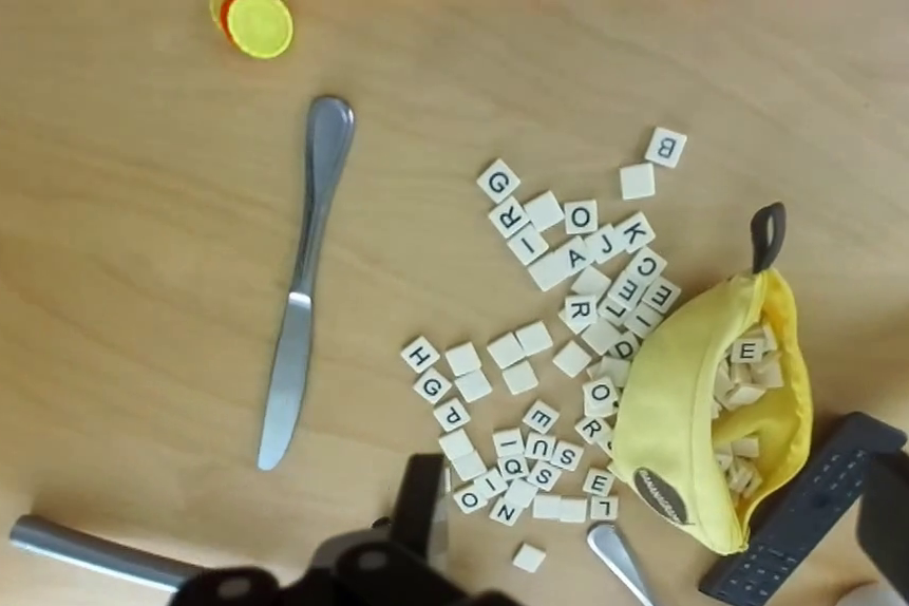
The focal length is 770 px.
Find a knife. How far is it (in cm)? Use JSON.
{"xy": [302, 285], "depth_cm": 47.5}
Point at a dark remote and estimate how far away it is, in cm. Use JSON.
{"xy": [799, 517], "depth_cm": 52.0}
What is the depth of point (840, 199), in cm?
45.4
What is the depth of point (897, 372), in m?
0.499
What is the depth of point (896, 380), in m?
0.501
